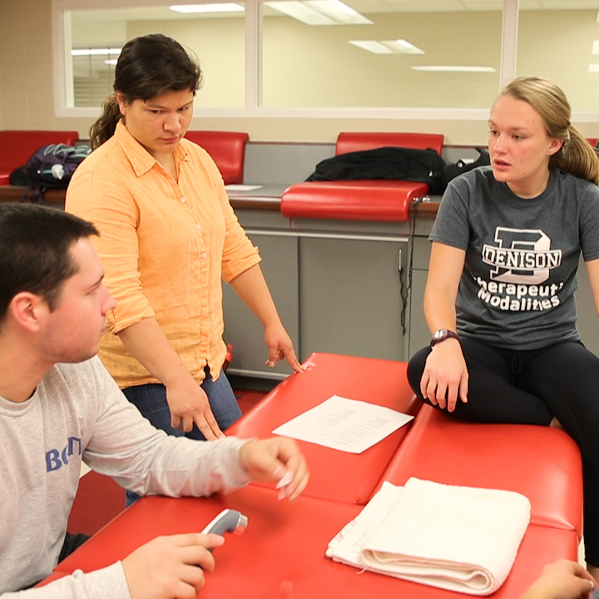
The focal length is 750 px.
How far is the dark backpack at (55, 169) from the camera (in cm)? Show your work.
Edge pixels: (19, 186), (87, 144)
Actual span ~ 37.8 cm
Apparent span = sqrt((87 - 19)**2 + (186 - 144)**2) = 80 px
Depth = focal length * actual span / apparent span = 750 * 37.8 / 80 = 354.4 cm
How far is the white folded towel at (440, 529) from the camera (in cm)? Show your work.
Edge pixels: (341, 529), (515, 561)
Actual span ~ 26.2 cm
Apparent span = sqrt((515 - 341)**2 + (561 - 529)**2) = 177 px
Depth = focal length * actual span / apparent span = 750 * 26.2 / 177 = 111.0 cm
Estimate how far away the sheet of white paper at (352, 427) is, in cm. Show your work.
Edge pixels: (273, 433), (413, 417)
Actual span ~ 30.6 cm
Apparent span = sqrt((413 - 273)**2 + (433 - 417)**2) = 141 px
Depth = focal length * actual span / apparent span = 750 * 30.6 / 141 = 162.8 cm
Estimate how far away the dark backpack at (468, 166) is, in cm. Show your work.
Edge pixels: (445, 171), (488, 153)
Actual span ~ 21.7 cm
Apparent span = sqrt((488 - 445)**2 + (171 - 153)**2) = 47 px
Depth = focal length * actual span / apparent span = 750 * 21.7 / 47 = 346.3 cm
